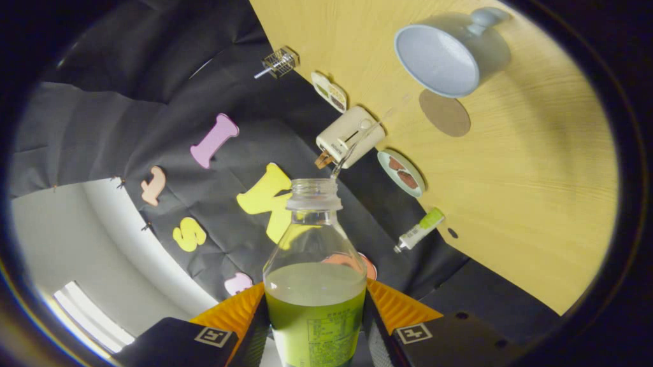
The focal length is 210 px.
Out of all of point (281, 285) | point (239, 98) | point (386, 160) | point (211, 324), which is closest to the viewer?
point (211, 324)

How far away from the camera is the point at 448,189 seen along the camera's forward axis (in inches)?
20.27

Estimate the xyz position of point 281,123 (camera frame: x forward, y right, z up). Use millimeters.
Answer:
(839, -189, 302)

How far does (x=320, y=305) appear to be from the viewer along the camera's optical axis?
0.280 ft

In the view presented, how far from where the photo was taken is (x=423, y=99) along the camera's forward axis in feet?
1.059

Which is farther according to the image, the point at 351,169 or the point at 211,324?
the point at 351,169

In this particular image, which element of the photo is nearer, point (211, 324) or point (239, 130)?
point (211, 324)

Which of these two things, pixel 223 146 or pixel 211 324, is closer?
pixel 211 324

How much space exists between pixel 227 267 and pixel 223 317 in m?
1.139

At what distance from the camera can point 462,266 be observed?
30.33 inches

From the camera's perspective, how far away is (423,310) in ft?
0.253

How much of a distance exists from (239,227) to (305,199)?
95.6 centimetres

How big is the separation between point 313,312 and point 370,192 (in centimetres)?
79.3

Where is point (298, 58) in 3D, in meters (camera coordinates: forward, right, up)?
(0.564, -0.087, 0.490)

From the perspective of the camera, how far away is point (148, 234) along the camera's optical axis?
38.37 inches

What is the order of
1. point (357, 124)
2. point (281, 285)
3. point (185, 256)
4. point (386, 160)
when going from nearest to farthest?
1. point (281, 285)
2. point (357, 124)
3. point (386, 160)
4. point (185, 256)

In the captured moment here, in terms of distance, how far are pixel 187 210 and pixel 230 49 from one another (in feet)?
3.436

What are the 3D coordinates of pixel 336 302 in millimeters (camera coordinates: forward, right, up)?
(88, 6, -69)

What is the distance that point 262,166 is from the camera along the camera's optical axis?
878 millimetres

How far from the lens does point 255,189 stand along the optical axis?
90.4 centimetres

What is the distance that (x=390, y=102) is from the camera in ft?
1.429

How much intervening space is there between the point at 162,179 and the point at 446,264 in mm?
1646

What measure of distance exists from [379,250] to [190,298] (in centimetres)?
141.0
